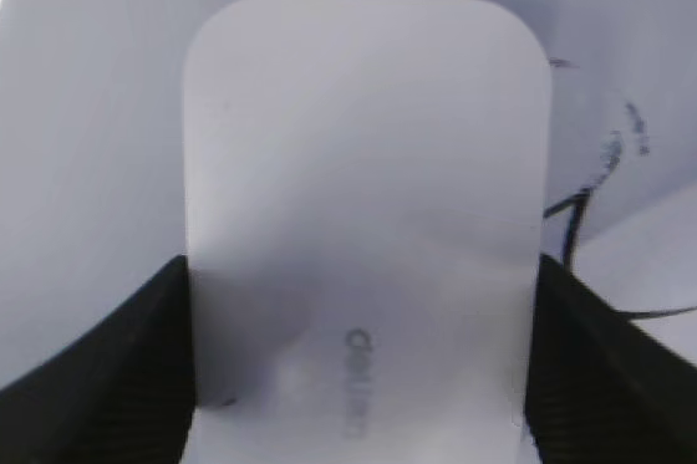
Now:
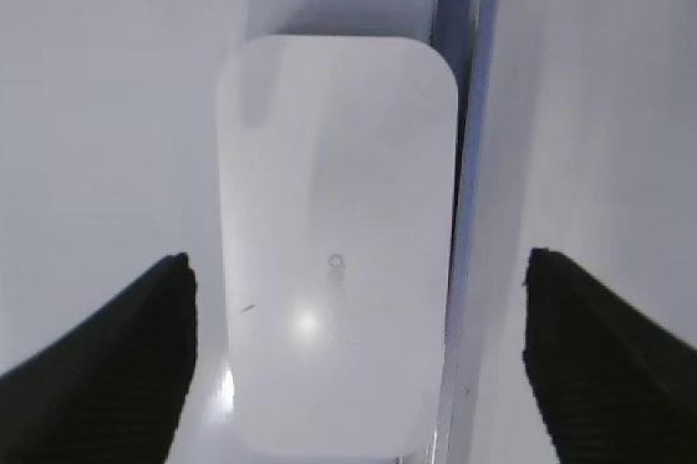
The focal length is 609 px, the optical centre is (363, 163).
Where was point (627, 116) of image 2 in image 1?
out of view
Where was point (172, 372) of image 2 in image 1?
on the gripper
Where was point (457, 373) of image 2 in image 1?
out of view
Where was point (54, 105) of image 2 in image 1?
out of view
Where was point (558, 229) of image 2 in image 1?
out of view
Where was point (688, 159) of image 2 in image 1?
out of view
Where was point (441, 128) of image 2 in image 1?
out of view
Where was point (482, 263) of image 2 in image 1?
out of view
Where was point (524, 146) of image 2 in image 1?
out of view
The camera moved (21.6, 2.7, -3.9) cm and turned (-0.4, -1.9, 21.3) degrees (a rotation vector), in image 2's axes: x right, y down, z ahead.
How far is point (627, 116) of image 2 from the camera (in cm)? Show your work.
Match in image 1: out of view, so can't triangulate
Depth ≈ 19.5 cm
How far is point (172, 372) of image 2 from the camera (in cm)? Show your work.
Match in image 1: it moves with the camera, so can't triangulate
Depth ≈ 10.6 cm
